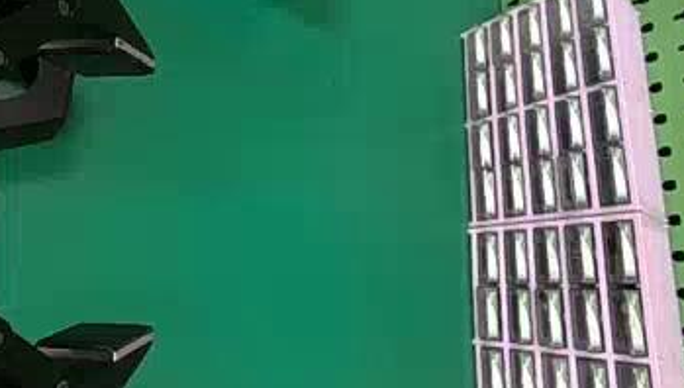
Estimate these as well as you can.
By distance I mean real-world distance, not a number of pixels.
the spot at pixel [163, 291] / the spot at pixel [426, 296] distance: 33.9 cm
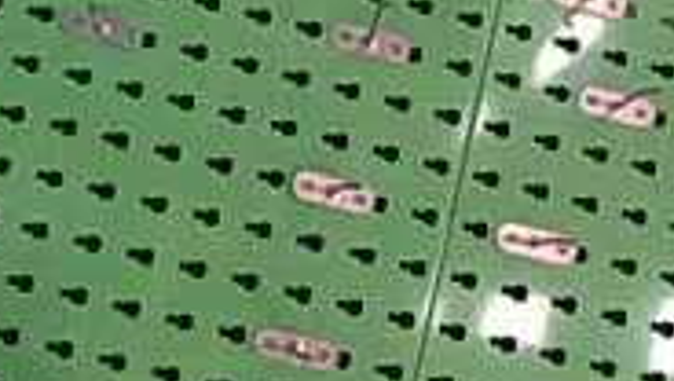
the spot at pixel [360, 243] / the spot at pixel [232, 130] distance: 16.2 cm
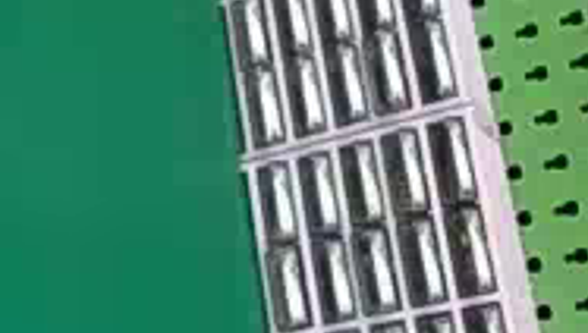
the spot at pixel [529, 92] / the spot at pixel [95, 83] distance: 43.0 cm
